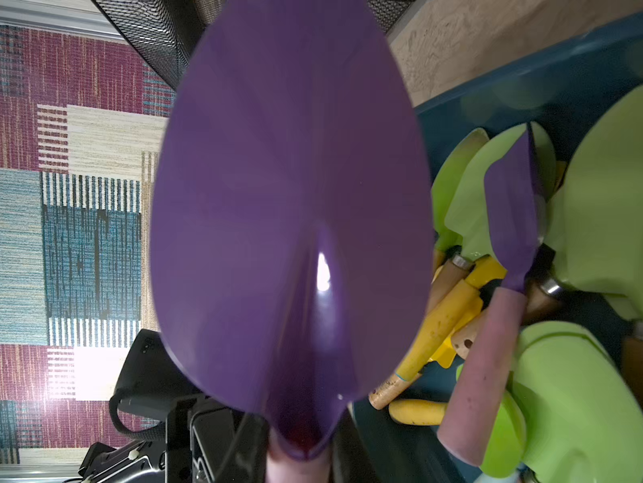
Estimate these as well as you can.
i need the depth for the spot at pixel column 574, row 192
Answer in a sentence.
The spot at pixel column 574, row 192 sits about 17.2 cm away.
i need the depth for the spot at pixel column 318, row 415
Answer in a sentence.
The spot at pixel column 318, row 415 sits about 7.4 cm away.
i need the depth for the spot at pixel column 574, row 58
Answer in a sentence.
The spot at pixel column 574, row 58 sits about 12.9 cm away.
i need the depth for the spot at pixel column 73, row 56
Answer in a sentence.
The spot at pixel column 73, row 56 sits about 53.4 cm away.
